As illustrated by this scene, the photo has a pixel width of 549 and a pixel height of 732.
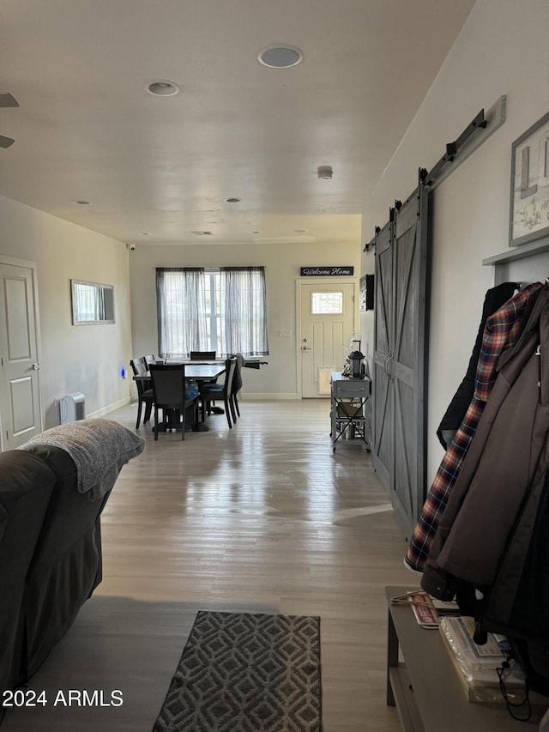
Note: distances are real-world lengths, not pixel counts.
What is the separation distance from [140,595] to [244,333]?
660cm

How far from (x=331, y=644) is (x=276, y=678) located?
329 mm

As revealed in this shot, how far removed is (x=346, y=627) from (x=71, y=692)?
49.4 inches

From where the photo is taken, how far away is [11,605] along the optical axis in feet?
5.69

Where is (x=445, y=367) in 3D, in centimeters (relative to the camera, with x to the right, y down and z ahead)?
(95, 1, 268)

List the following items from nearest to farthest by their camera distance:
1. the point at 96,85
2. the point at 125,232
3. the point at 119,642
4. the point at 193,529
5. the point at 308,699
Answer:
1. the point at 308,699
2. the point at 119,642
3. the point at 96,85
4. the point at 193,529
5. the point at 125,232

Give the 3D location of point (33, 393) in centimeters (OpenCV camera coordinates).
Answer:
(-294, 33, 590)

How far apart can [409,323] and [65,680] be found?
9.05 feet

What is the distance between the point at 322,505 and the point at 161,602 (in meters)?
1.70

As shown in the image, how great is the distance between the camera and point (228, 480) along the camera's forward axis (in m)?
4.63

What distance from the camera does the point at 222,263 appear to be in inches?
355

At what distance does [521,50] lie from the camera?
1.74 metres

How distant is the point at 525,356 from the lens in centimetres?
137

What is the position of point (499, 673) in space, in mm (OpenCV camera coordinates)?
(614, 838, 1319)

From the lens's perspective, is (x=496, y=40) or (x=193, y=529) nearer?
(x=496, y=40)

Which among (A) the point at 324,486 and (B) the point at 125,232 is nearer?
(A) the point at 324,486

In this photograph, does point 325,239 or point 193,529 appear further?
point 325,239

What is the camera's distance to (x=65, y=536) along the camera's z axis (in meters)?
2.04

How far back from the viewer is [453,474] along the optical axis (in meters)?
1.60

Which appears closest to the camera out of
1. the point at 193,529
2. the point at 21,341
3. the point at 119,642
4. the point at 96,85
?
the point at 119,642

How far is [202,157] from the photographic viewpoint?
13.6ft

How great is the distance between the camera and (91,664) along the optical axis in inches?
84.1

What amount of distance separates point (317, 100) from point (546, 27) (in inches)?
68.9
